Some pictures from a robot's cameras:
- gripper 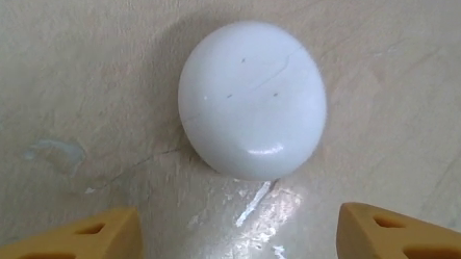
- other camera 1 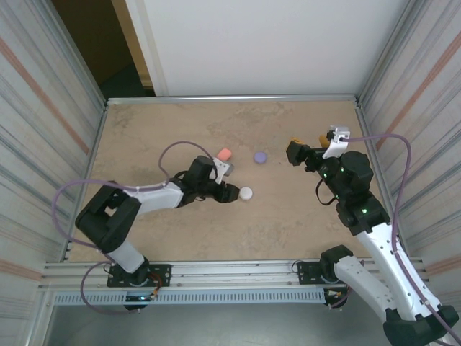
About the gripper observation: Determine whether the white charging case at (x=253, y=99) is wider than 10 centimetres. no
